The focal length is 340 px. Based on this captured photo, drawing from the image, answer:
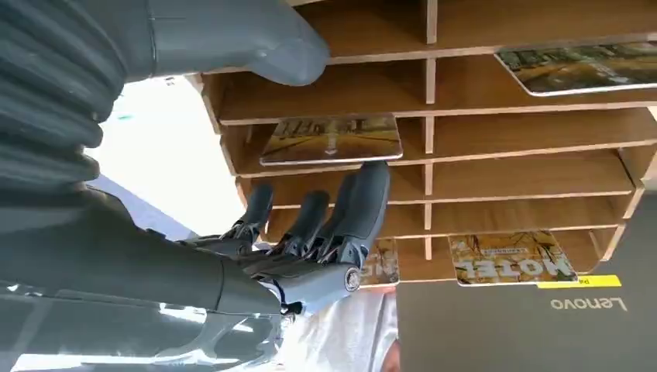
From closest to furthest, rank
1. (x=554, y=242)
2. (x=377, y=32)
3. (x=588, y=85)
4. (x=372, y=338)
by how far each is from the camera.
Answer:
1. (x=588, y=85)
2. (x=377, y=32)
3. (x=554, y=242)
4. (x=372, y=338)

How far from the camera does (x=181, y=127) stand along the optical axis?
283mm

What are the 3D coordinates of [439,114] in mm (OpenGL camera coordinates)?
(49, 33, -148)

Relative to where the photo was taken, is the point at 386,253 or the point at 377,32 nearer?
the point at 377,32

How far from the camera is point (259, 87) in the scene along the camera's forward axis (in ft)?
0.56

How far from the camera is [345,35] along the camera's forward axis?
0.465ft

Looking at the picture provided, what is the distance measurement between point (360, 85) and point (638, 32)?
106mm

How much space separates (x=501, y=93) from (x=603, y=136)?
0.167 feet

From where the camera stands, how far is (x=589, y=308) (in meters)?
0.31

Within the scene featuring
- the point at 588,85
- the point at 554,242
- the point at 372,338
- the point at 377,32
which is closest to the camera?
the point at 588,85

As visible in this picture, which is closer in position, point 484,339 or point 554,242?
point 554,242

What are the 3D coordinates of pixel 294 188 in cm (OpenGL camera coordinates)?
(-2.0, 0.0, -19.6)

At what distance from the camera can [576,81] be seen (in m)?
0.10

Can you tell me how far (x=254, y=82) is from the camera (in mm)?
173

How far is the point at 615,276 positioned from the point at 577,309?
5.6cm

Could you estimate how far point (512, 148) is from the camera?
0.513ft

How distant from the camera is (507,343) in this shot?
30.5 centimetres

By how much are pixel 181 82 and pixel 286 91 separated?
96 mm

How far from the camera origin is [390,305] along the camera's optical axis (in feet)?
2.26

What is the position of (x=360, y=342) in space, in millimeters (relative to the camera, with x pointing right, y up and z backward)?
(62, -302, -657)

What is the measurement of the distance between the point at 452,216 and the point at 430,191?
31mm

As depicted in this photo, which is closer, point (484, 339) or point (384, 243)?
point (384, 243)

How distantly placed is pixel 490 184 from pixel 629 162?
0.07 metres
